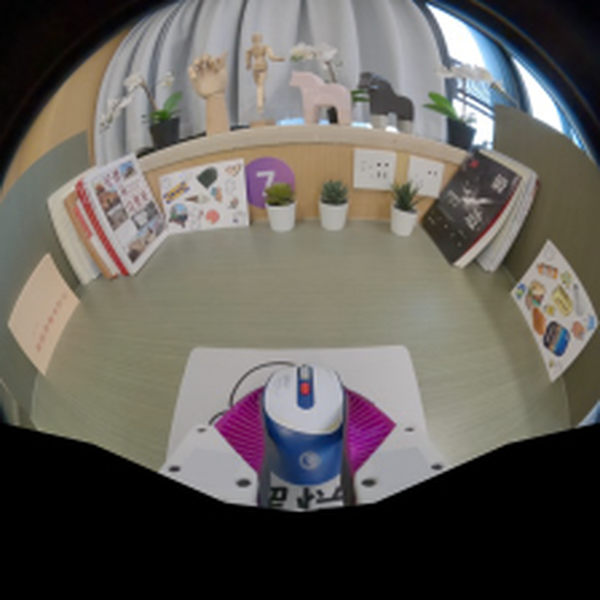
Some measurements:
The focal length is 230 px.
Straight-line distance, the surface at x=247, y=381 to the surface at x=333, y=250: 26.6 cm.
The camera's distance to the surface at x=325, y=304 comes out to 31.0 cm.
Comparing the surface at x=140, y=180 with the surface at x=247, y=381, the object at greater depth is the surface at x=140, y=180.
Seen from the camera, of the surface at x=333, y=250 and the surface at x=317, y=298 the further one is the surface at x=333, y=250.
